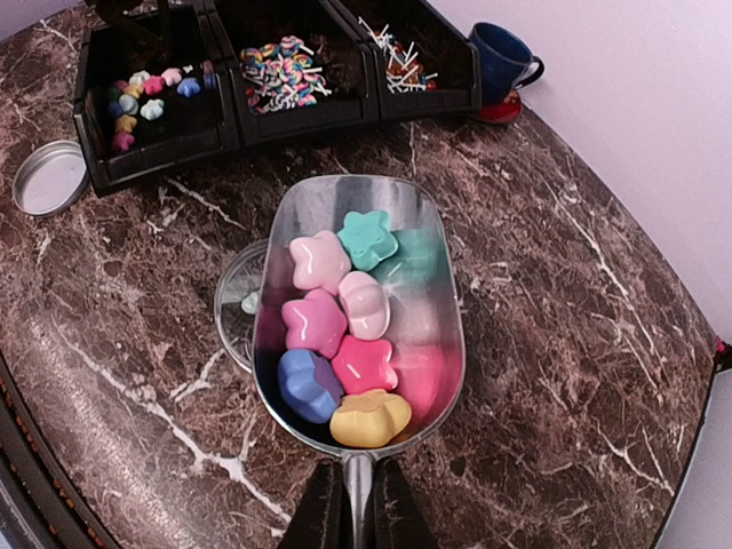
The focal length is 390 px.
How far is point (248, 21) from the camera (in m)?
0.338
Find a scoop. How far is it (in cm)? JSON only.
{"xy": [316, 205], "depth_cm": 13.5}
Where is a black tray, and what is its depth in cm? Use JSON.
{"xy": [197, 117], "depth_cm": 32.1}
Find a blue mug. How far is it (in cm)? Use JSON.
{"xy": [511, 68], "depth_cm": 40.8}
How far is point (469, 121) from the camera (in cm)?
46.5
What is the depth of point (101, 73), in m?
0.287
